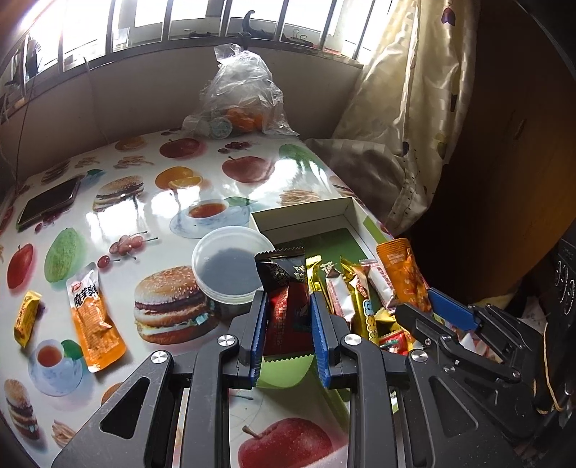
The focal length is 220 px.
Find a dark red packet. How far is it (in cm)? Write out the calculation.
Location: (280, 269)
Opposite edges: (279, 249), (289, 356)
Size in pixels = √((289 − 279)² + (356 − 249)²) = 107 px
Real size ≈ 5.9 cm
Distance from the camera = focal length × real size / size in pixels = 220 × 5.9 / 107 = 12.1 cm
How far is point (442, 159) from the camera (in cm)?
48.6
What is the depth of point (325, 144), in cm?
61.3
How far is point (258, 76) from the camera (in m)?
0.319
